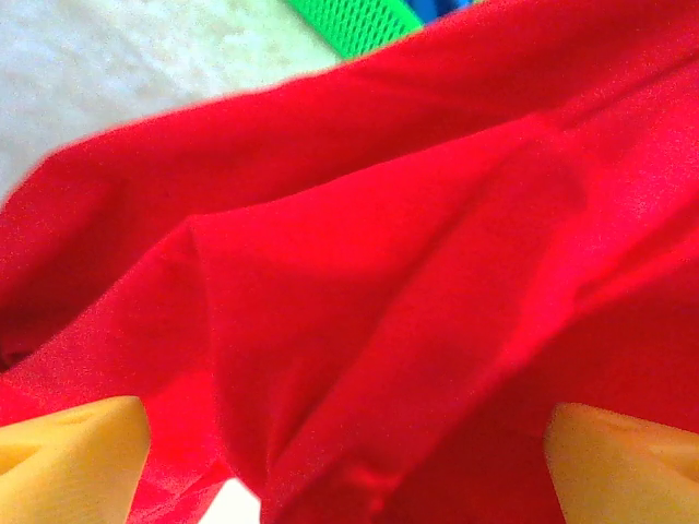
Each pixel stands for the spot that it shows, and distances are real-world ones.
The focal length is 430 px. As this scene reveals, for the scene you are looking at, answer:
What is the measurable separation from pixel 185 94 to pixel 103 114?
0.064m

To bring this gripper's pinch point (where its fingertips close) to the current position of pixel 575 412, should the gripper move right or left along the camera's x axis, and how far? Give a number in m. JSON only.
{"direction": "right", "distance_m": 0.046}

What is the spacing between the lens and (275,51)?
0.395 m

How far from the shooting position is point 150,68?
31.8 centimetres

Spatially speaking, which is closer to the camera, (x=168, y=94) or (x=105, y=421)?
(x=105, y=421)

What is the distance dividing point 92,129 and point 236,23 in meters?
0.175

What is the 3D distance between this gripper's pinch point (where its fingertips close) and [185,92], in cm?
31.3

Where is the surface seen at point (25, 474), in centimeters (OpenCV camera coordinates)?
(-4.7, 3.1, 6.3)

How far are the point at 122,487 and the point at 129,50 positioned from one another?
32.5 cm

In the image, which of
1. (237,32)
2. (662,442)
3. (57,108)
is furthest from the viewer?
(237,32)

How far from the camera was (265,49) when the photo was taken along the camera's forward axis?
38.9 centimetres

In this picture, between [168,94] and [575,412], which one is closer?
[575,412]

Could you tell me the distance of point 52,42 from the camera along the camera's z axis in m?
0.285

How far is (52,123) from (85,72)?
0.159 ft

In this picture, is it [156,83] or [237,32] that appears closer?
[156,83]

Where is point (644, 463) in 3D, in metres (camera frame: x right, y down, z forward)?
(0.047, 0.031, 0.066)

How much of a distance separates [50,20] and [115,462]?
32.9 cm

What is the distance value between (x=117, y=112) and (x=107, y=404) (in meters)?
0.268

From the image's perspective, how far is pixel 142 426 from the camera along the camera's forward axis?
94mm

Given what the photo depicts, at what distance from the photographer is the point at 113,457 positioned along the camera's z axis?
0.082 metres

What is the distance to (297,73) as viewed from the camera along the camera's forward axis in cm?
40.1

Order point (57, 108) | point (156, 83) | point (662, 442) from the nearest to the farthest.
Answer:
point (662, 442) < point (57, 108) < point (156, 83)

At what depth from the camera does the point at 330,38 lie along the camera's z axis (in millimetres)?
421

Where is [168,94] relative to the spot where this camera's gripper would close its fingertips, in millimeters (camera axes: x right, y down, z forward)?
(-131, -163, 226)

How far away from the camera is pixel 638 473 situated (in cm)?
6.7

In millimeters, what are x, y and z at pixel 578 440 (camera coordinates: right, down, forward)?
(46, 34, 82)

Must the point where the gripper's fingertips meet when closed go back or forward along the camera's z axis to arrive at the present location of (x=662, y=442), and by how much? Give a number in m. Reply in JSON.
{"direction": "back", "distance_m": 0.022}
